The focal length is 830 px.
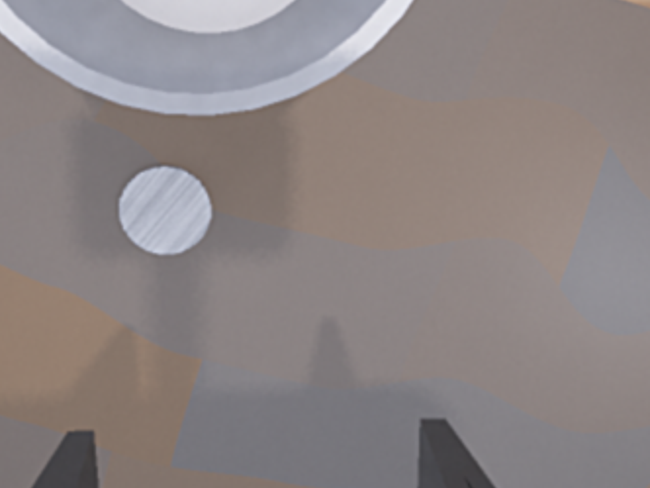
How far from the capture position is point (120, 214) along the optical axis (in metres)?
0.224

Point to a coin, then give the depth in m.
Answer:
(165,210), 0.226 m

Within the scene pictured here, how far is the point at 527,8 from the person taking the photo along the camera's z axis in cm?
22.1

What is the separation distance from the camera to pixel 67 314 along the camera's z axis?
23.4cm

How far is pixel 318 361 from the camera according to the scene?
0.815 feet

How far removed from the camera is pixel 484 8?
0.220 meters

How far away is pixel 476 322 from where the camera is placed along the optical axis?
25.0 cm
